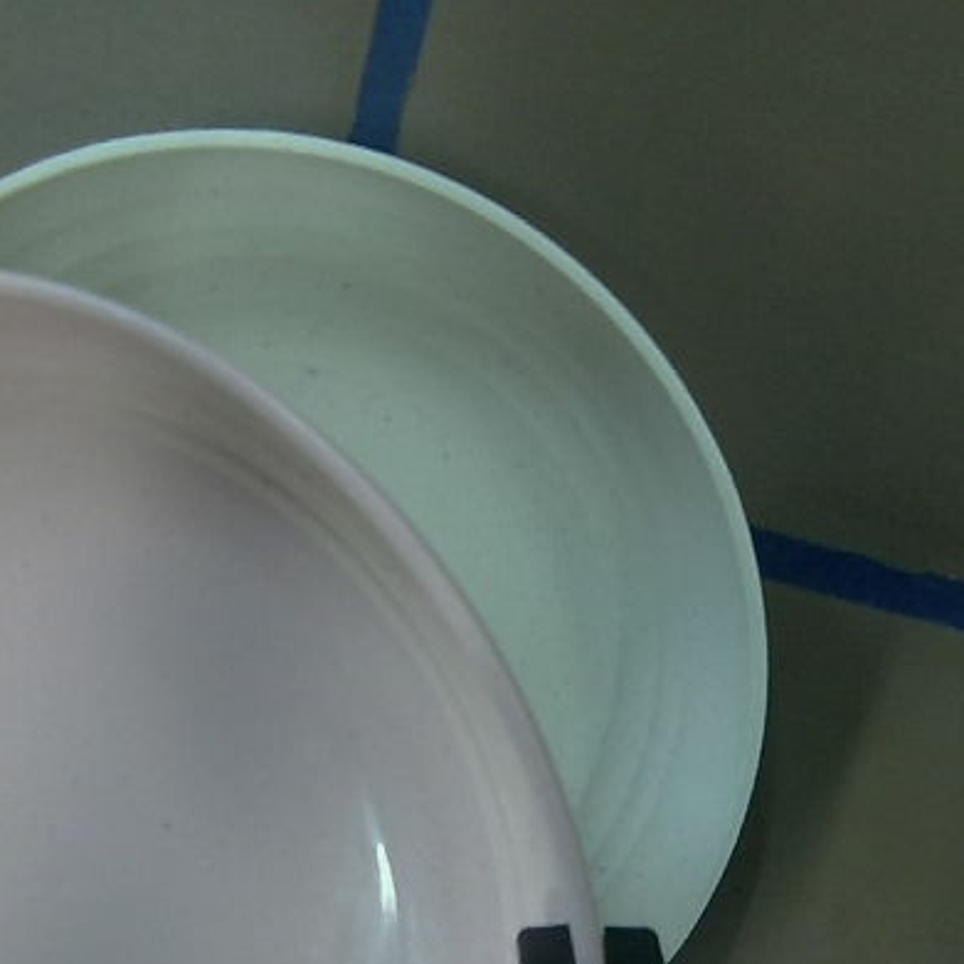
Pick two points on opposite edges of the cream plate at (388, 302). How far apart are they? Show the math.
Physical size ≈ 16.2 cm
Opposite edges: (101, 143), (758, 743)
Apparent size = √((758 − 101)² + (743 − 143)²) = 890 px
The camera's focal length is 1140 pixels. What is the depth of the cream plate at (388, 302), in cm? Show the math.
Depth = focal length × physical size ÷ apparent size = 1140 × 16.2 ÷ 890 = 20.8 cm
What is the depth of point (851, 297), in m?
0.225
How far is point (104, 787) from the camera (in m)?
0.192
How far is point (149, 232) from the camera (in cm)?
21.3
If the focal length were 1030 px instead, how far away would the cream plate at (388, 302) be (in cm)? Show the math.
Depth = focal length × physical size ÷ apparent size = 1030 × 16.2 ÷ 890 = 18.7 cm
